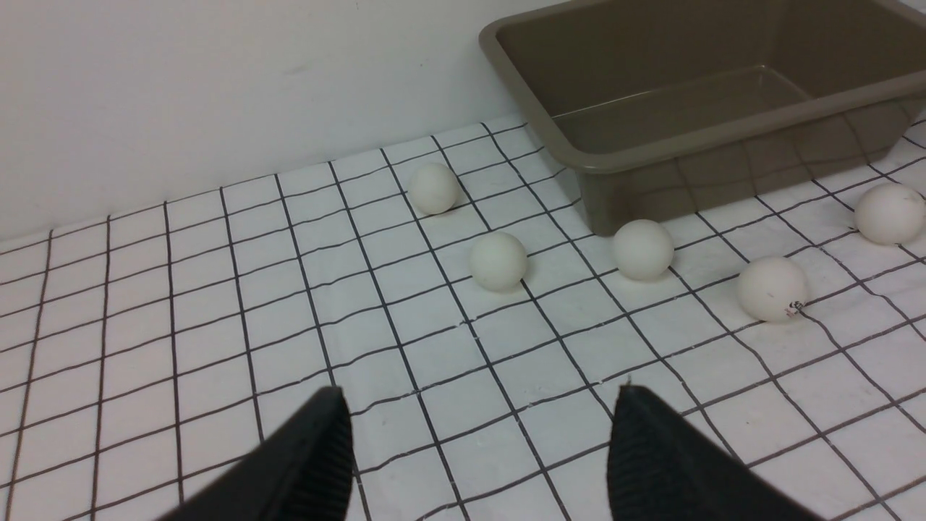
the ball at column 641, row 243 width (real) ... 4 cm.
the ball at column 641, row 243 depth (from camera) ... 43 cm.
